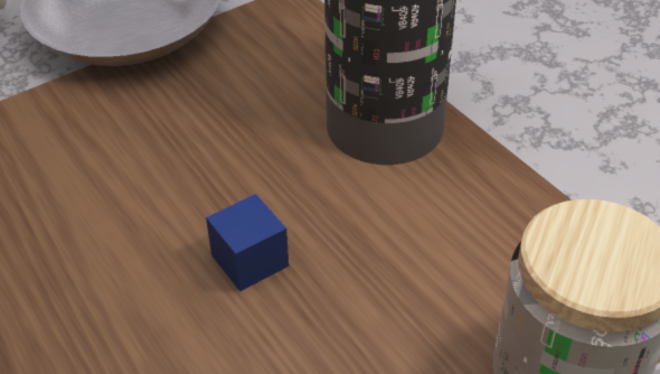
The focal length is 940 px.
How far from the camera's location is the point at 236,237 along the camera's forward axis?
1.903 ft

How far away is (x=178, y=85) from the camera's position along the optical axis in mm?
746

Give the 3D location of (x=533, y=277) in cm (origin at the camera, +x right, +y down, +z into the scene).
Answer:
(9.9, 4.4, 46.4)

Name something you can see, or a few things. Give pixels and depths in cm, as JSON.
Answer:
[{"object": "jar", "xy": [585, 314], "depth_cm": 45.0}, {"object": "block", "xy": [247, 242], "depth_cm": 57.7}, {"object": "bowl", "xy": [122, 3], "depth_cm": 82.3}]

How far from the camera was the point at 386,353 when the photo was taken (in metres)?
0.564

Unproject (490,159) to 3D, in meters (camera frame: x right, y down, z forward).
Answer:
(0.115, -0.020, 0.681)

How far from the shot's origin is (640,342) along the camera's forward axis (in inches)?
18.07

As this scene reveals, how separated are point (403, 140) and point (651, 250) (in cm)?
22.7

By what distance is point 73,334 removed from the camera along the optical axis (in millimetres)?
575

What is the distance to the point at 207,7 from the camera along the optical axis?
2.587 ft

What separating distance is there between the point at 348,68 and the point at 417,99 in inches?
2.05

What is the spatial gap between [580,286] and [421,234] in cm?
18.3

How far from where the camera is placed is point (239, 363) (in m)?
0.559

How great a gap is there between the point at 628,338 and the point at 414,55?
9.33 inches

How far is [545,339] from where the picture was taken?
1.550 ft
